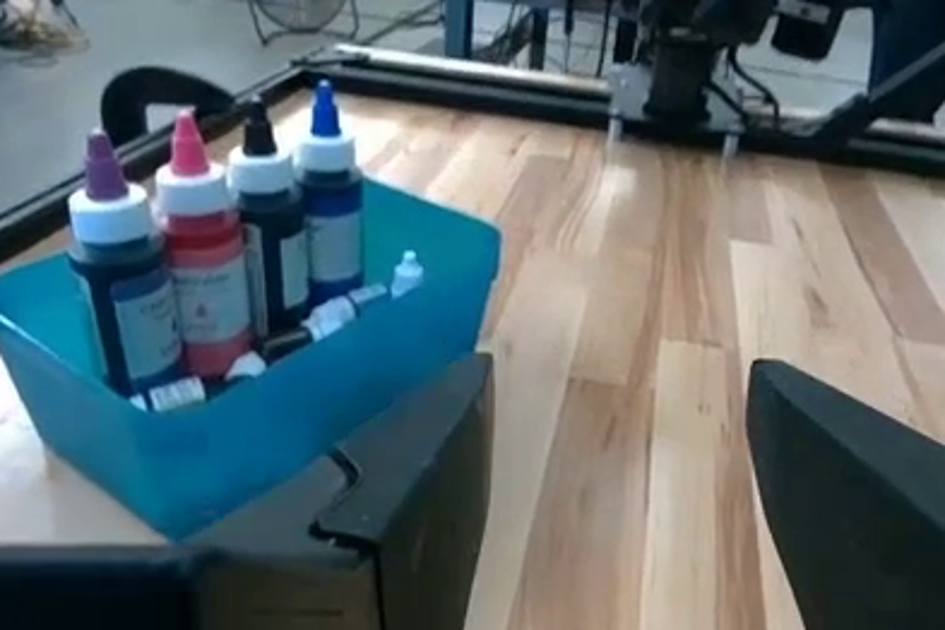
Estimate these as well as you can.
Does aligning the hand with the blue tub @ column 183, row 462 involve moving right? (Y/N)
N
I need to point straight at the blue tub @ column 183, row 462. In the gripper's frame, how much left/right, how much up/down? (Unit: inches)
The in-plane displacement from the gripper axis to the blue tub @ column 183, row 462 amounts to 5.3 in left and 3.6 in down.
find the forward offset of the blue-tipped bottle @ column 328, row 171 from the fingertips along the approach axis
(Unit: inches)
The gripper's remaining advance to be level with the blue-tipped bottle @ column 328, row 171 is 10.9 in.
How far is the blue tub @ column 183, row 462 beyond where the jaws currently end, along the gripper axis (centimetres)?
Along the gripper's pointing direction, the blue tub @ column 183, row 462 lies ahead of the fingertips by 11.8 cm.
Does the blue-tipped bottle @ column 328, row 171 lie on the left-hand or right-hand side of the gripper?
To bring the tool in line with the blue-tipped bottle @ column 328, row 171, nudge it left.
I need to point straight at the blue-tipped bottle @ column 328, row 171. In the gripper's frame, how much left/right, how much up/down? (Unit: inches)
The in-plane displacement from the gripper axis to the blue-tipped bottle @ column 328, row 171 amounts to 5.0 in left and 1.3 in down.
